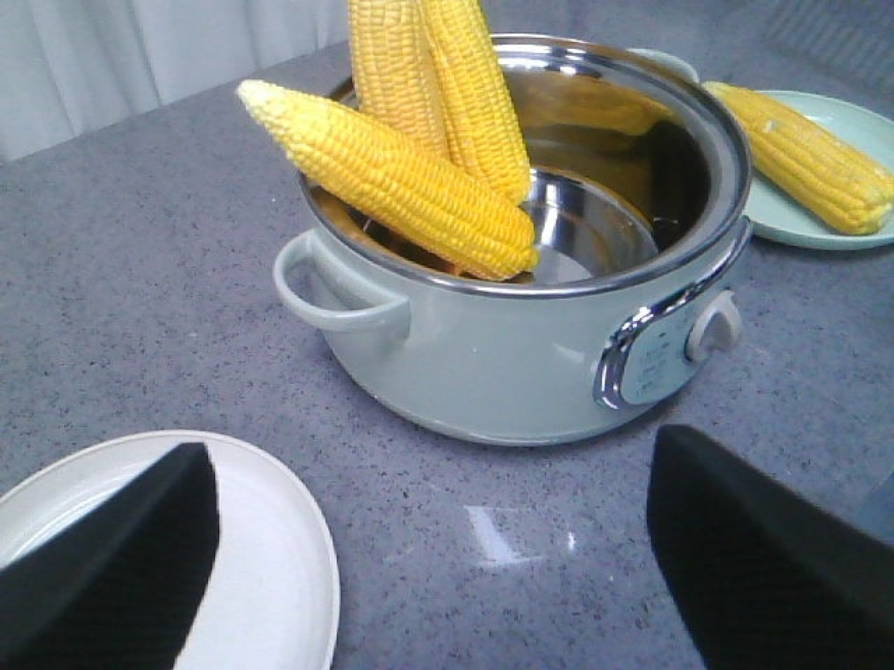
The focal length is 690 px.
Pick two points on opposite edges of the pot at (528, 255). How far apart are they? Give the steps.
Real size ≈ 25.2 cm
Edge pixels: (358, 382), (724, 111)
Size in pixels = √((724 − 358)² + (382 − 111)²) = 455 px
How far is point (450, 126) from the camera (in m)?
0.417
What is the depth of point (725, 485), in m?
0.096
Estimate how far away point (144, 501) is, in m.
0.093
